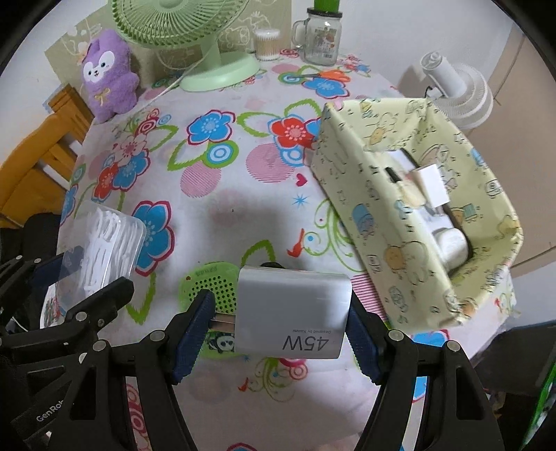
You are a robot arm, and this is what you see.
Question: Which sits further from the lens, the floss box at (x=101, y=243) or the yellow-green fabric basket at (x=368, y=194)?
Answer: The farther one is the yellow-green fabric basket.

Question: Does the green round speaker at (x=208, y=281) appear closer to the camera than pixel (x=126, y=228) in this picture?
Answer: No

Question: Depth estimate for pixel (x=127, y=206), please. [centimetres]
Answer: I'd estimate 23.7 cm.

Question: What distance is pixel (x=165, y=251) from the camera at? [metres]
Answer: It's 0.213 m away.

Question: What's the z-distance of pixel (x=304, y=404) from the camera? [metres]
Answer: 0.157 m or so.

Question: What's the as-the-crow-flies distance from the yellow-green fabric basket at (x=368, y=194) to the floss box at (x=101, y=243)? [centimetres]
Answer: That's roughly 19.0 cm.

